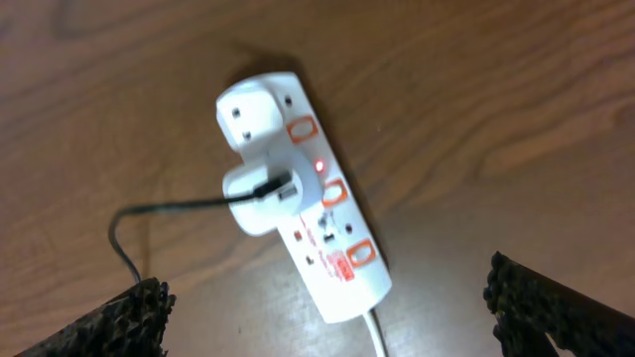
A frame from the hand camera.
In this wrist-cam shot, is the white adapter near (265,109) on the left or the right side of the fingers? Left.
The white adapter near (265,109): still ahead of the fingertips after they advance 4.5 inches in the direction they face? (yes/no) Yes.
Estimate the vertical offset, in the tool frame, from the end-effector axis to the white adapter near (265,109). Up by 0.7 inches.
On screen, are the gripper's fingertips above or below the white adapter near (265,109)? Below.
